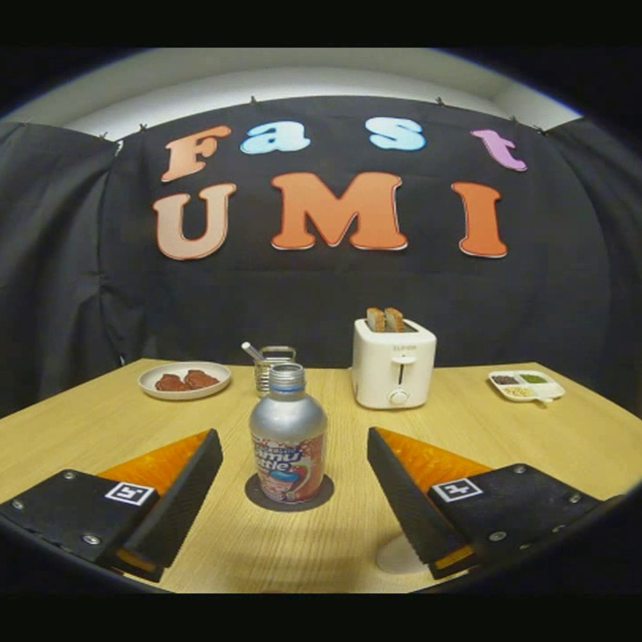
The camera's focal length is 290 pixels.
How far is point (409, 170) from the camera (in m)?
0.660
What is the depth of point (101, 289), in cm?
103.2
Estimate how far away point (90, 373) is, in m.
1.011
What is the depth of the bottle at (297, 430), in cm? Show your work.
Physical size ≈ 6.7 cm
Endpoints: (249, 428), (326, 432)
Size in pixels = √((326 − 249)² + (432 − 428)²) = 77 px
Distance from the camera = focal length × physical size / size in pixels = 290 × 6.7 / 77 = 25.2 cm
